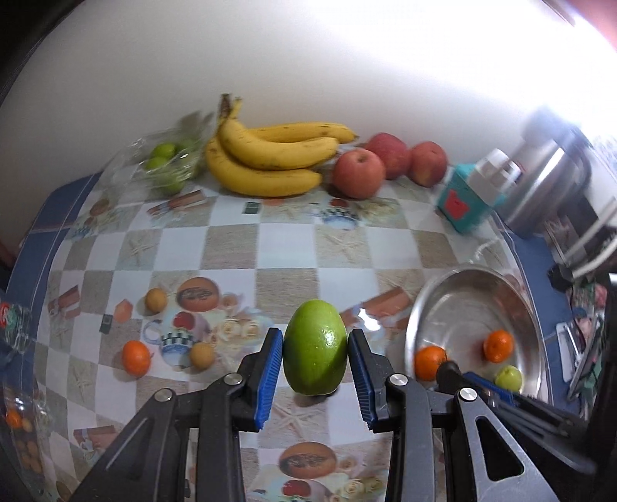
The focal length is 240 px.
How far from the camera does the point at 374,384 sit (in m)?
0.08

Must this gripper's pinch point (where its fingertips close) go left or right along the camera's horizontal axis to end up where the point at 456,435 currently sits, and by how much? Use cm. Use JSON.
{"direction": "right", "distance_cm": 4.7}

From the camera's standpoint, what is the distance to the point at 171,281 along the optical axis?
0.24 meters

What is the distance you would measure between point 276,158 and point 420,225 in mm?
217

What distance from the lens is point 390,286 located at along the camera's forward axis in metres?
0.26

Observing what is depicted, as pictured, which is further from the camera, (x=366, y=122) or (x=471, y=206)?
(x=366, y=122)

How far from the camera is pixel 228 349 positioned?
0.692 feet

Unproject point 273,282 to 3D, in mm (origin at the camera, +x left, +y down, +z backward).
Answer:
(41, 11, -247)

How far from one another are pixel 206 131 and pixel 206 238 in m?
0.21

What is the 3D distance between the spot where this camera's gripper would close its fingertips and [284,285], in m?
0.12

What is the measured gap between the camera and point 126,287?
8.83 inches

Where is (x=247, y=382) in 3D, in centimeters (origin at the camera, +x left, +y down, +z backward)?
(2.4, 4.0, -7.8)

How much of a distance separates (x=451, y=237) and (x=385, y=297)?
6.38 inches

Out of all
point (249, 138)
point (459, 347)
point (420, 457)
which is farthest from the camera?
point (249, 138)

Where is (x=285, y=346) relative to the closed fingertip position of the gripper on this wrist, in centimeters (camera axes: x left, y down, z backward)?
(1.4, 0.5, 1.1)

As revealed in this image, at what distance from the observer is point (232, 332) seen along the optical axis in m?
0.22

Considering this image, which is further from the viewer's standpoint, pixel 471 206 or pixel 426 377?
pixel 471 206

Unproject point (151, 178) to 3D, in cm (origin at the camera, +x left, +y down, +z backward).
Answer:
(22.7, -13.2, -25.9)

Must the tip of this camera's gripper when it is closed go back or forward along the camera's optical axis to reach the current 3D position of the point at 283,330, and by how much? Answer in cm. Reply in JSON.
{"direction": "forward", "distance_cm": 9.5}

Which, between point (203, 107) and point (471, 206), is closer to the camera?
point (471, 206)

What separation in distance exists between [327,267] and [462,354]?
0.19 metres

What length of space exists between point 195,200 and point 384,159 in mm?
285

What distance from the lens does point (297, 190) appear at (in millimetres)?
298

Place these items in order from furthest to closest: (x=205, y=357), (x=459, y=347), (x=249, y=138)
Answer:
1. (x=249, y=138)
2. (x=459, y=347)
3. (x=205, y=357)

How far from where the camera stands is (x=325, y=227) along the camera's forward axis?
28.8 cm

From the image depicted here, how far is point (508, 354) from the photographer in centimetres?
19.5

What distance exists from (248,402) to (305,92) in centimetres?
40.5
